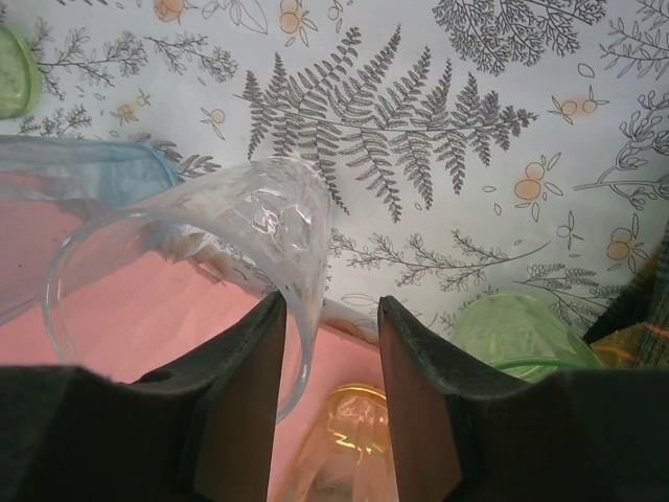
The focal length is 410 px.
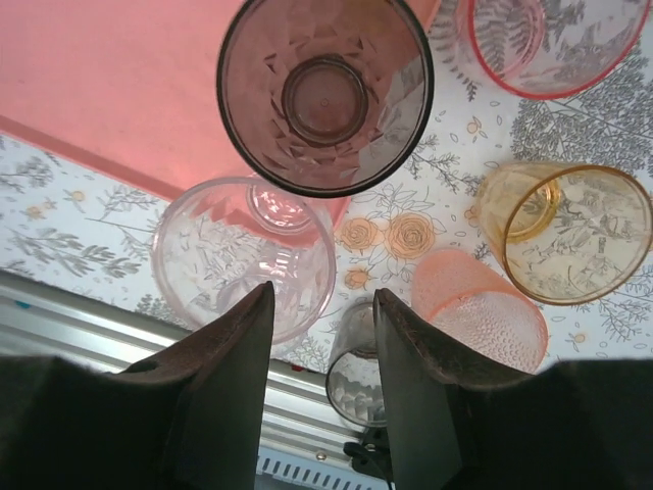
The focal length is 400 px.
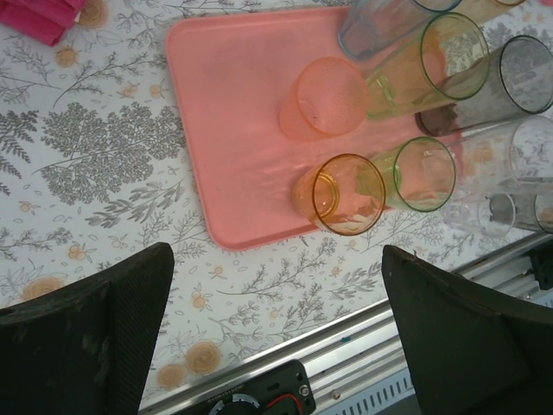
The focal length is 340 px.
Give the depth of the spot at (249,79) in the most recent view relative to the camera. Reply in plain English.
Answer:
0.405 m.
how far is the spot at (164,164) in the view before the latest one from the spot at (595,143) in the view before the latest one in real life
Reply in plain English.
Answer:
Approximately 0.321 m.
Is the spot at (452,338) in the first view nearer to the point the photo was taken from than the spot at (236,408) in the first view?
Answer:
No.
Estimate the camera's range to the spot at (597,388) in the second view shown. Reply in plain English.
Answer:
About 0.034 m.
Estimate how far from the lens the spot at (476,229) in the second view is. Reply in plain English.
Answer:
Approximately 0.318 m.
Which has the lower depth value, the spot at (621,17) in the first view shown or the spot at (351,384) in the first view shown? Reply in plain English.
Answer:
The spot at (621,17) in the first view shown, by the look of it.
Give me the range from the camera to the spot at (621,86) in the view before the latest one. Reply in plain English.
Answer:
The depth is 0.278 m.
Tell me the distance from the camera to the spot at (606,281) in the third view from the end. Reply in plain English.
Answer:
Maybe 0.223 m.
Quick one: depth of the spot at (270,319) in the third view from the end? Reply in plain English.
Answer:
Roughly 0.114 m from the viewpoint.
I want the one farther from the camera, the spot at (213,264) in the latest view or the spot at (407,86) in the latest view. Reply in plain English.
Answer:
The spot at (213,264) in the latest view sits farther back.
